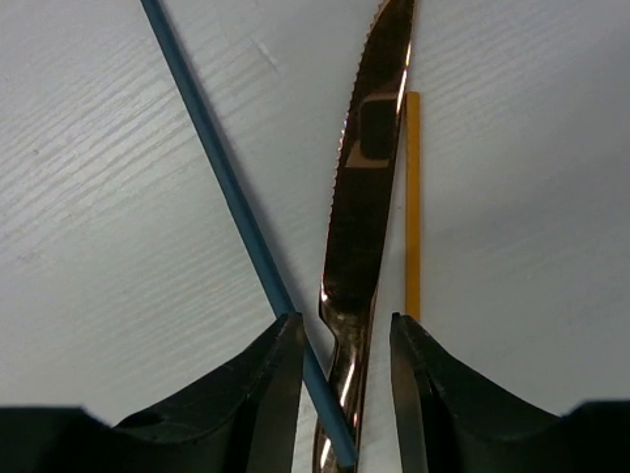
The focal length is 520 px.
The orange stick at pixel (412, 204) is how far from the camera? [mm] 170
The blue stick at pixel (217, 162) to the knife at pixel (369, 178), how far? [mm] 50
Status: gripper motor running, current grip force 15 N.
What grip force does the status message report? The reported grip force is 15 N.
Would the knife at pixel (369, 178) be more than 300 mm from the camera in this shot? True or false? False.
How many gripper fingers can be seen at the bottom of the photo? Two
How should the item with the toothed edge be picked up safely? By its handle, away from the teeth
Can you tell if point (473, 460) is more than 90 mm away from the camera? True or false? False.
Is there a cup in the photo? No
